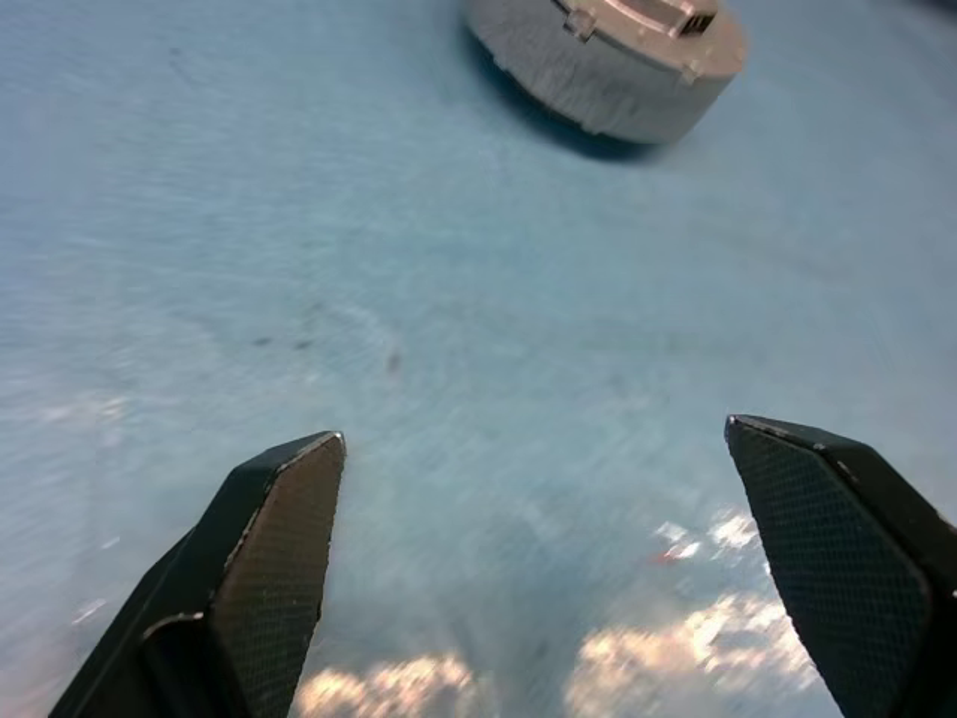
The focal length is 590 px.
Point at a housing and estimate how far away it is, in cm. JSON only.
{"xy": [607, 59], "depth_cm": 18.4}
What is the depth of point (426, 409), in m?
0.134
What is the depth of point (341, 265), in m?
0.144
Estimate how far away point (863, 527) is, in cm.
6.9
